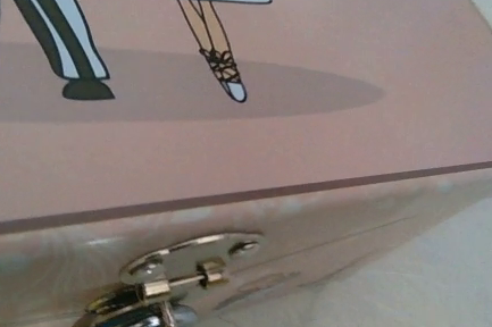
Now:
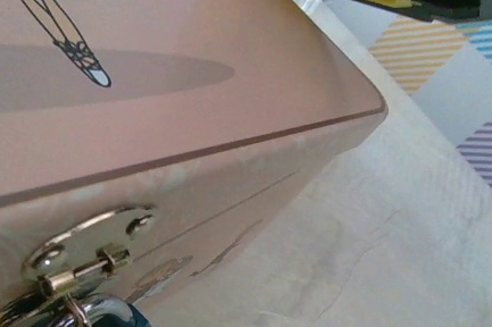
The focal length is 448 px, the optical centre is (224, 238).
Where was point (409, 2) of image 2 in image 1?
out of view
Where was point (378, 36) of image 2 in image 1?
out of view
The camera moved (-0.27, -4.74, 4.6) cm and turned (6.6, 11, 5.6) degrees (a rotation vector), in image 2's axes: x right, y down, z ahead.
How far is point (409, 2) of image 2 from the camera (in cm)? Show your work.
Match in image 1: out of view, so can't triangulate
Depth ≈ 14.3 cm
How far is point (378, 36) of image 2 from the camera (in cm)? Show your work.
Match in image 1: out of view, so can't triangulate
Depth ≈ 58.8 cm
